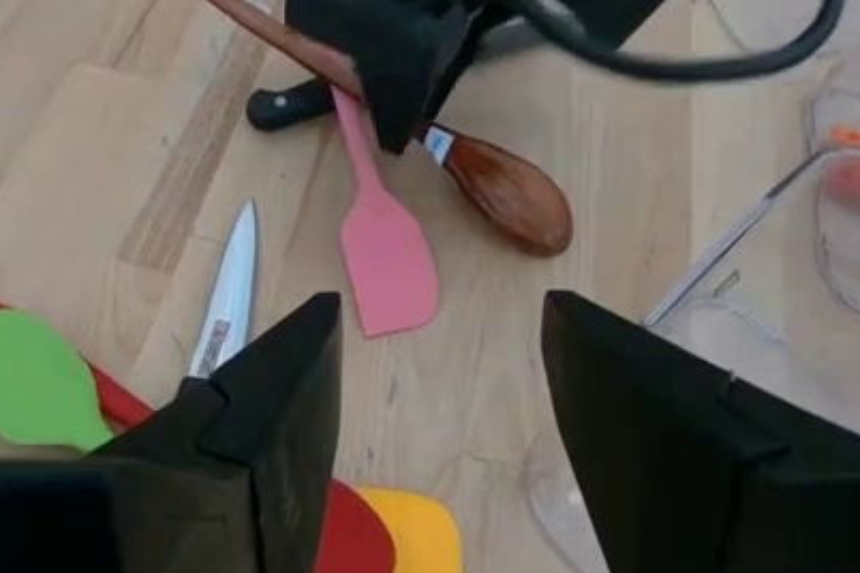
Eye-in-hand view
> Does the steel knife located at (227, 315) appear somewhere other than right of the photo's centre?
Yes
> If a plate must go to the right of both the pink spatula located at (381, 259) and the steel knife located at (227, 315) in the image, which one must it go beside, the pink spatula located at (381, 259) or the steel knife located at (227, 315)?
The pink spatula
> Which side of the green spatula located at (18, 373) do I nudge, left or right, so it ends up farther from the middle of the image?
Right
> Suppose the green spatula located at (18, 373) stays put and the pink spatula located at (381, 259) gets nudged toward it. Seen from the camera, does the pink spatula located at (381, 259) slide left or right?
Left
